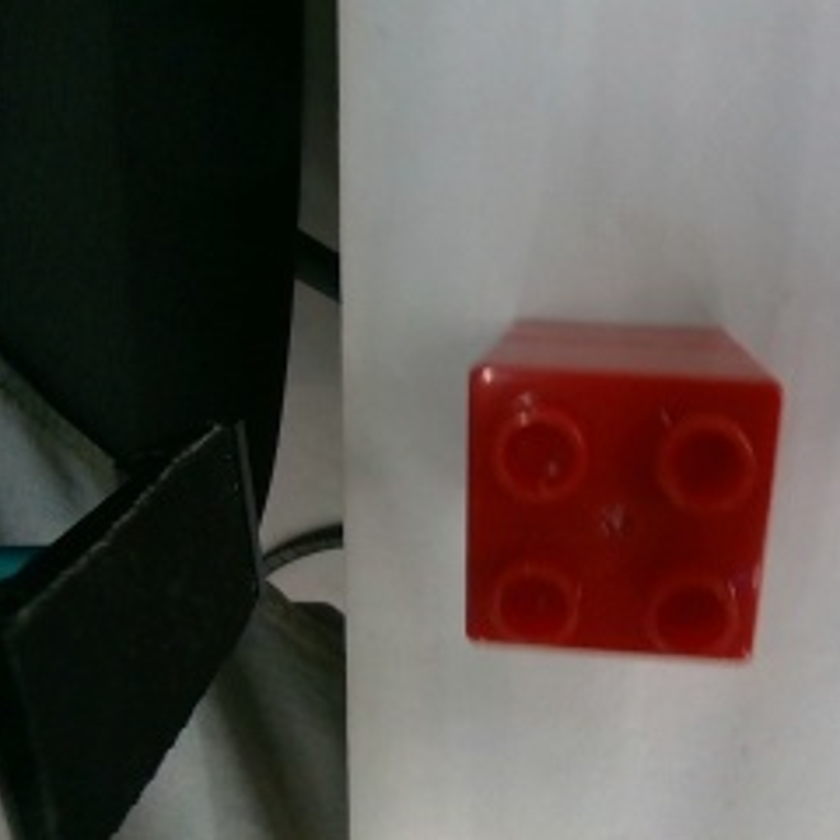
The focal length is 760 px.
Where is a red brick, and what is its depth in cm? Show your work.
Location: (621, 512)
Opposite edges: (471, 481), (768, 498)
Size in pixels = sqrt((768 - 471)^2 + (498 - 481)^2) = 297 px
Real size ≈ 3.0 cm
Depth = focal length * real size / size in pixels = 760 * 3.0 / 297 = 7.7 cm
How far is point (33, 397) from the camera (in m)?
0.234
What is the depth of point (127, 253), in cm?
23.8
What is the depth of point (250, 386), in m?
0.285
